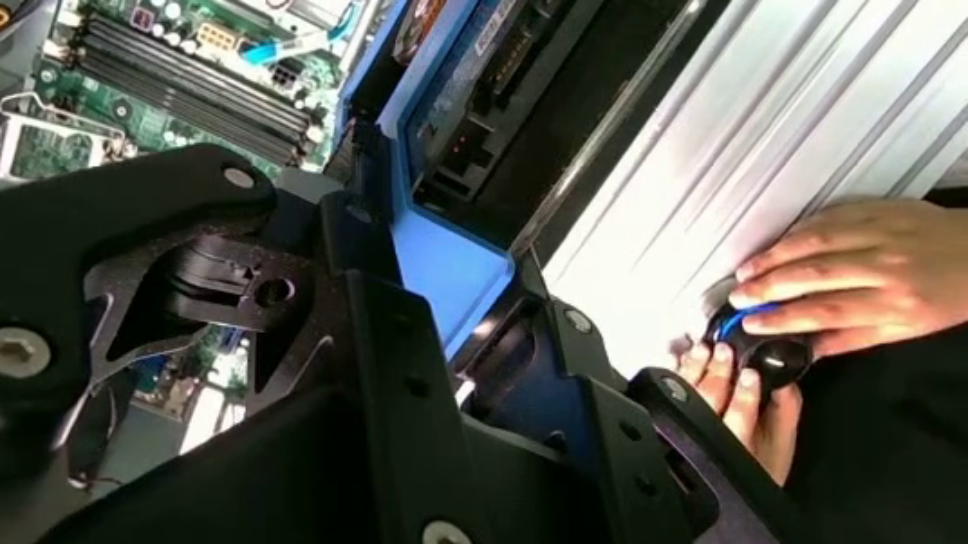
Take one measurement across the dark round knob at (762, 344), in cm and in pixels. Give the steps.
Actual size ≈ 6.4 cm
Edge pixels: (722, 306), (798, 378)
Size in pixels = sqrt((798 - 722)^2 + (378 - 306)^2) = 105 px
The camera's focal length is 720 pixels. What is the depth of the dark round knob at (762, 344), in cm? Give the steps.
Depth = focal length * actual size / size in pixels = 720 * 6.4 / 105 = 43.9 cm
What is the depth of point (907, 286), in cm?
41.2
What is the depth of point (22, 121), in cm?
39.7
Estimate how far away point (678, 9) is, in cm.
11.8
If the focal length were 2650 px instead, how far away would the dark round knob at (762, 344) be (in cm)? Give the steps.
Depth = focal length * actual size / size in pixels = 2650 * 6.4 / 105 = 161.5 cm
